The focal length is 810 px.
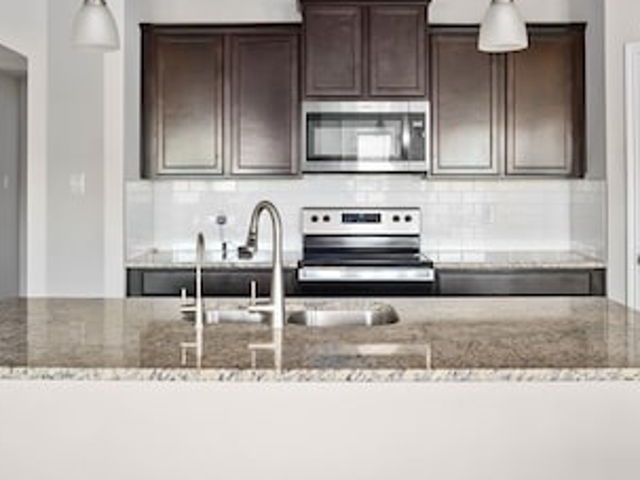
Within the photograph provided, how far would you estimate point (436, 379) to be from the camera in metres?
1.93

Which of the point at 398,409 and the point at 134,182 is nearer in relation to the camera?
the point at 398,409

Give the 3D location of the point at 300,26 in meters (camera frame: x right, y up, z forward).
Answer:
(-0.11, 1.22, 4.51)

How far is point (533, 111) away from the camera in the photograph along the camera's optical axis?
460cm

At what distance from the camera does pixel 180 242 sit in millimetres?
4907

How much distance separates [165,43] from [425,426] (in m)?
3.06

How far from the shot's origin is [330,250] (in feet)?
15.6

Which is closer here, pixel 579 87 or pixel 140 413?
pixel 140 413

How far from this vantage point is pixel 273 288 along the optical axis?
2.41 meters

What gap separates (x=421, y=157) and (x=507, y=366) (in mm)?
2714

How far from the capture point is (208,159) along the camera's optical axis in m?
4.59

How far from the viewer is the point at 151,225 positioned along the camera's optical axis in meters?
4.82

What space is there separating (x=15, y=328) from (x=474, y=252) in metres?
3.14

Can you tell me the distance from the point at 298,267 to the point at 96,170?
123 centimetres

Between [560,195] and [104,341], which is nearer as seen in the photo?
[104,341]

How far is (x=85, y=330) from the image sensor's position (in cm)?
233

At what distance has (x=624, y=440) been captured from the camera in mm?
2181

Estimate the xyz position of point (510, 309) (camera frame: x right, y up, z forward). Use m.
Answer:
(0.61, -0.22, 2.67)

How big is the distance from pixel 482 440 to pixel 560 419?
0.69 feet

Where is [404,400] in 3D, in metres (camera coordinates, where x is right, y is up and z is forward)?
(0.22, -0.42, 2.17)

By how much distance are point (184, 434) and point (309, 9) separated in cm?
293
